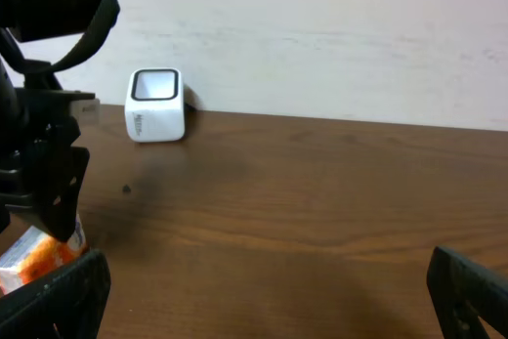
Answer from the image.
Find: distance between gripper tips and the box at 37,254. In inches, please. 8.7in
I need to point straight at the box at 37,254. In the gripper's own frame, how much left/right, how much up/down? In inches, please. 6.6in left and 3.5in down
